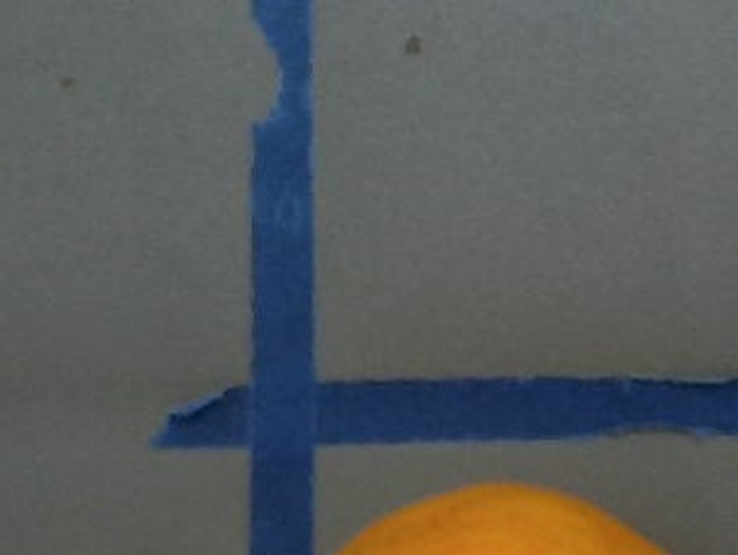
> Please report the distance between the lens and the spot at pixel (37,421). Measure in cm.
roughly 18.3 centimeters
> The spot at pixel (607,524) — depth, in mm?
roughly 151 millimeters
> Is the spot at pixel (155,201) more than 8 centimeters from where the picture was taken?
yes
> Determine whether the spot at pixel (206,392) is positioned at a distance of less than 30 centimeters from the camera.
yes
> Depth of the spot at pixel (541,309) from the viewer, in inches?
roughly 7.0 inches
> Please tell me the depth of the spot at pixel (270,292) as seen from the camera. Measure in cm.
roughly 18.0 centimeters
